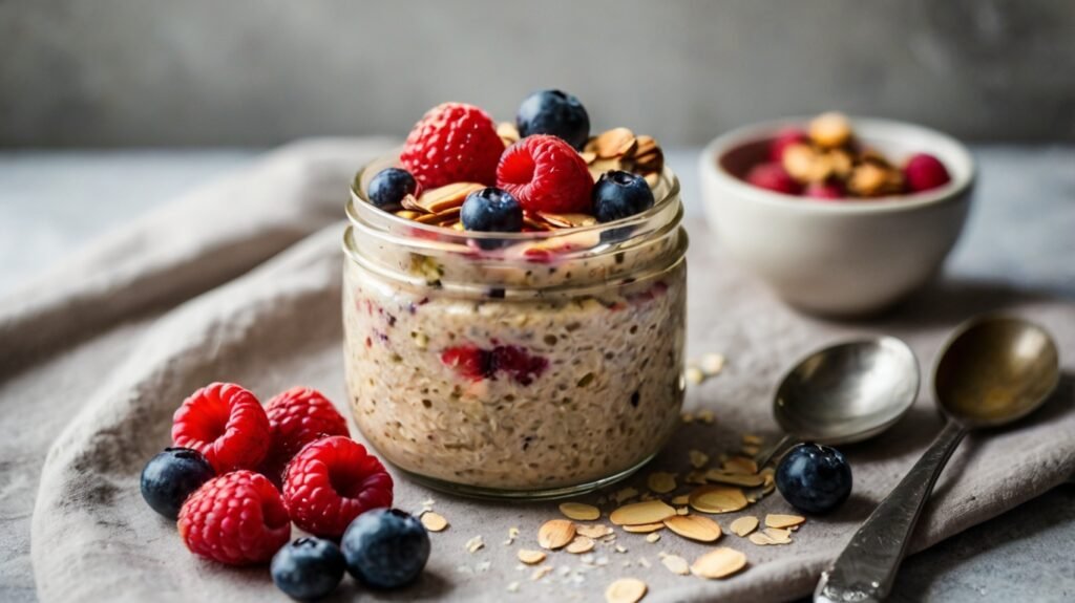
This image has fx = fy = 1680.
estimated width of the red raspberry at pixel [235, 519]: 0.020 m
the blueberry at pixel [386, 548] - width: 0.017 m
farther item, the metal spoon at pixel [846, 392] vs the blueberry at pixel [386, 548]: The metal spoon
